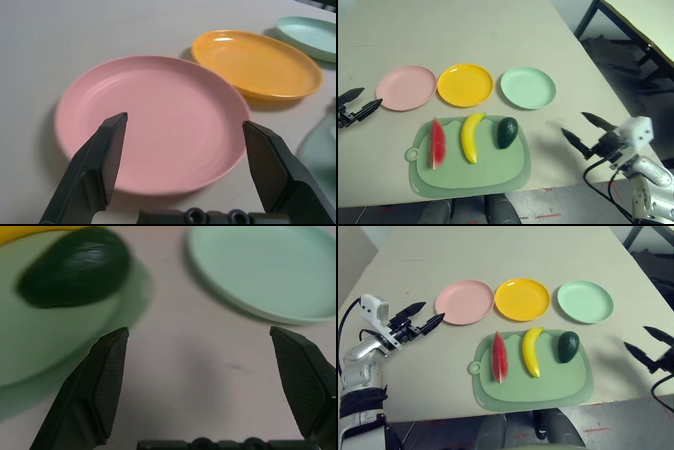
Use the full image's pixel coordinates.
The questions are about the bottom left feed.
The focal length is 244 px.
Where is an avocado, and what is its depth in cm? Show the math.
Pixel: (79, 266)
Edge pixels: (38, 306), (119, 238)
Size in pixels = √((119 - 38)² + (306 - 238)²) = 106 px
Physical size ≈ 9.2 cm
Depth = focal length × physical size / size in pixels = 244 × 9.2 / 106 = 21.2 cm
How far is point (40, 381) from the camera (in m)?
0.17
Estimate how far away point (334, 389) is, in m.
0.08
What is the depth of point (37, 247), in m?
0.24
